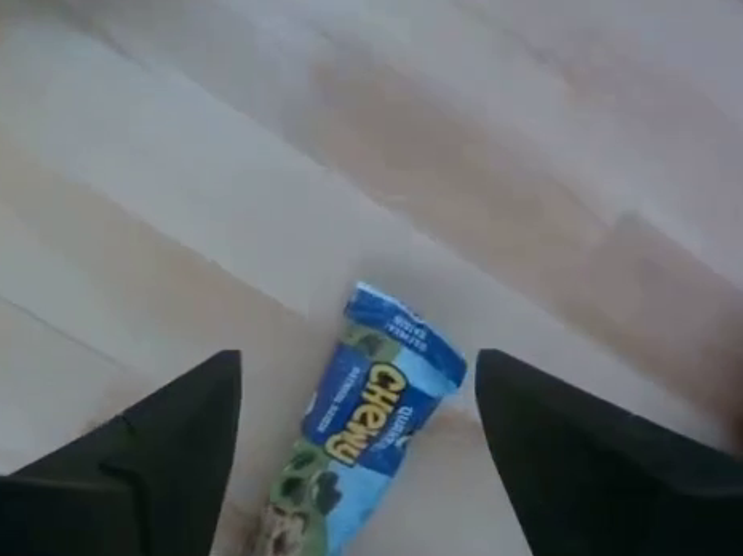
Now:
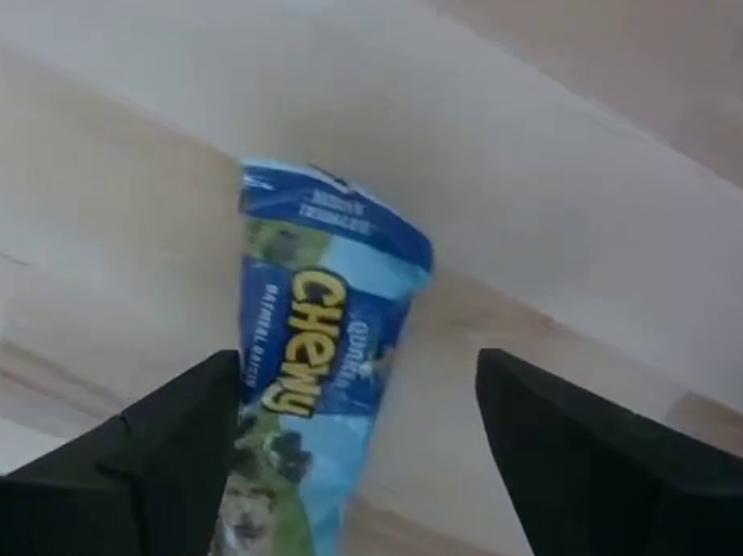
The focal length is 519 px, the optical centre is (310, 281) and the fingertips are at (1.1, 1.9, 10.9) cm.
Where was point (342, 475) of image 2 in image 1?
[357, 516]
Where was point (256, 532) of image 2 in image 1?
[288, 549]
